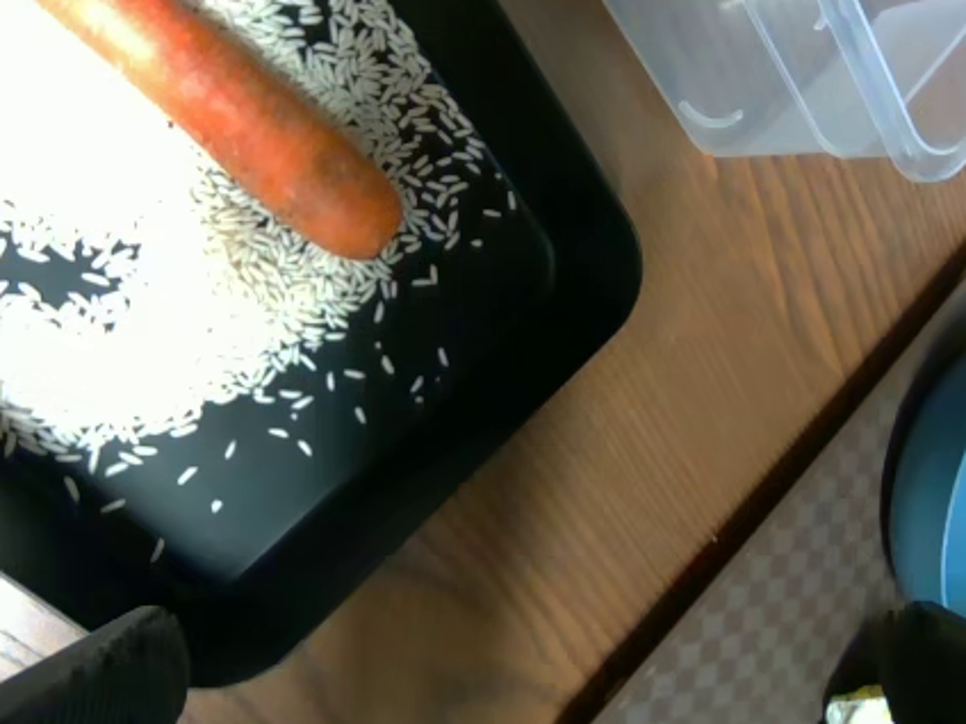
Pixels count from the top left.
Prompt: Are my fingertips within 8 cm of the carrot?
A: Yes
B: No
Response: B

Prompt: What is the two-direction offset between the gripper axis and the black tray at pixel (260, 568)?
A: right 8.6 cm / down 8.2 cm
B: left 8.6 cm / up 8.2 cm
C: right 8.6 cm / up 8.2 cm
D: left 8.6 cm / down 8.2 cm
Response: D

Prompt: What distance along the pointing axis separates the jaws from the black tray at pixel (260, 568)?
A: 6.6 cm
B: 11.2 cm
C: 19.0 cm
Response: B

